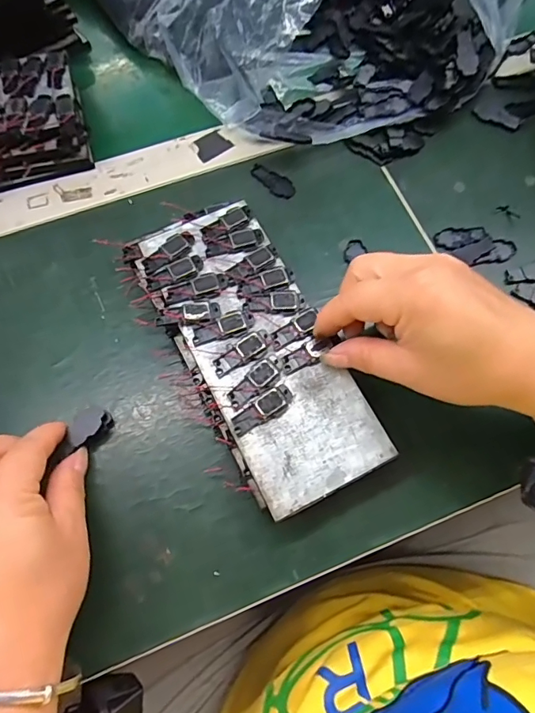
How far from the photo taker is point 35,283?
34.0 cm

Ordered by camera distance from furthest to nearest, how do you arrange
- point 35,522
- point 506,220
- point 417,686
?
point 506,220 → point 417,686 → point 35,522

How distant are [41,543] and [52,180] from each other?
271 millimetres

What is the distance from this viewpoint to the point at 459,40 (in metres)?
0.384

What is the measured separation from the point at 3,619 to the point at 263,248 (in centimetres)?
24.2

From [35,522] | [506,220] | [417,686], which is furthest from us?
[506,220]

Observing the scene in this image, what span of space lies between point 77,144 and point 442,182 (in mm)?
281

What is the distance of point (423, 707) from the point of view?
0.764ft

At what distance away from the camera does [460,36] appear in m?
0.385

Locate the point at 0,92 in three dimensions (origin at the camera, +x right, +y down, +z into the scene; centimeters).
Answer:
(-19.8, -19.6, 35.5)

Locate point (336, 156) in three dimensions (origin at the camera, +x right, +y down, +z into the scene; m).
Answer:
(0.055, -0.160, 0.382)

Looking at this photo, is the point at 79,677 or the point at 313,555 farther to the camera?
the point at 313,555

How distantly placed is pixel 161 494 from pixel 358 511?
0.388 ft

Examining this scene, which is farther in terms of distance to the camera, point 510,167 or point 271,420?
point 510,167

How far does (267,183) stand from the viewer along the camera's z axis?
36.9 cm

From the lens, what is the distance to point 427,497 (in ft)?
0.933

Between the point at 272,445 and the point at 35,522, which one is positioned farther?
the point at 272,445

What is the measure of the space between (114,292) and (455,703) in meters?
0.307

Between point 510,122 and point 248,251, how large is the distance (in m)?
0.253

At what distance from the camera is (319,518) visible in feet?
0.922

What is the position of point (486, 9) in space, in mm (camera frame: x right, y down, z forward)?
(174, -277, 381)

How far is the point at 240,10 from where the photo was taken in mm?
337

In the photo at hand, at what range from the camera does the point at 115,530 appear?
0.914ft
